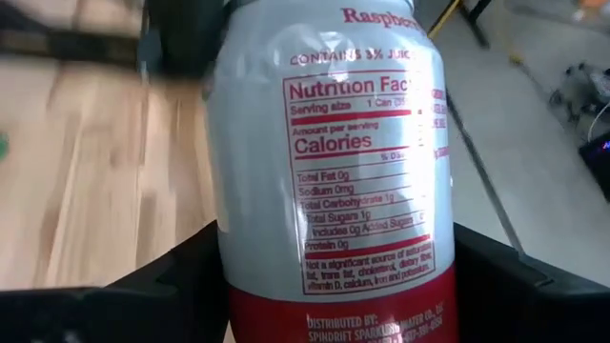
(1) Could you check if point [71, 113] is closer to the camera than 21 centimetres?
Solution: Nope
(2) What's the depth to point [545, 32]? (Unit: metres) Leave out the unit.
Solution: 3.131
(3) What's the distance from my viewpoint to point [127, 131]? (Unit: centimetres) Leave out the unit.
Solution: 45.9
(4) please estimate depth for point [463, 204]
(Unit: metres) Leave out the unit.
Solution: 1.723
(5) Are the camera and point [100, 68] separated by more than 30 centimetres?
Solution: Yep
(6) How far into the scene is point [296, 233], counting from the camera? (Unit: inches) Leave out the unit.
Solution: 2.6
